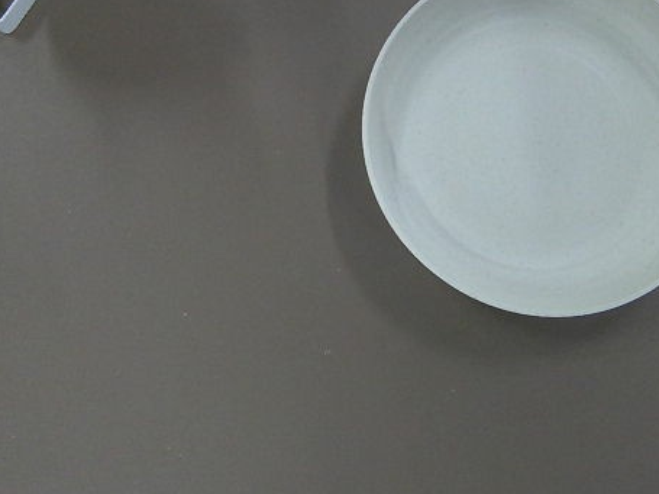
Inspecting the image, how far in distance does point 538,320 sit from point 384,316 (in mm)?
86

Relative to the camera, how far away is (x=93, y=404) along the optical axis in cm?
37.2

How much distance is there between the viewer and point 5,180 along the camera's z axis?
384mm

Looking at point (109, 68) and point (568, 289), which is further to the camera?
point (109, 68)

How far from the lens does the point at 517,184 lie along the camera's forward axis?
0.380 meters

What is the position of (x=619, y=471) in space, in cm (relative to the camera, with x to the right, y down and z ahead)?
(15.7, 12.2, 36.6)

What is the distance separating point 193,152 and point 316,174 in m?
0.071

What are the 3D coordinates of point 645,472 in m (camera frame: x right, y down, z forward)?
(0.172, 0.123, 0.365)

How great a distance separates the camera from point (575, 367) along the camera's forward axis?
371 mm

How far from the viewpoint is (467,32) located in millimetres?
386

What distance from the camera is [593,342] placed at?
1.222ft

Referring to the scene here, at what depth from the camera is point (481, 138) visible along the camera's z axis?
1.255ft

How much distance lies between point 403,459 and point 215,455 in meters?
0.102

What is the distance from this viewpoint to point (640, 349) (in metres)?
0.372

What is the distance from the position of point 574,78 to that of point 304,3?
0.533 ft

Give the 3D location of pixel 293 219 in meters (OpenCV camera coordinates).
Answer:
(-0.020, -0.016, 0.381)

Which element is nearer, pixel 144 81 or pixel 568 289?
pixel 568 289

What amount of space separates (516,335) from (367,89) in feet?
0.536

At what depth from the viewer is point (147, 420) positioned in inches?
14.61

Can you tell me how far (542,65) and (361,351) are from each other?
0.194 metres
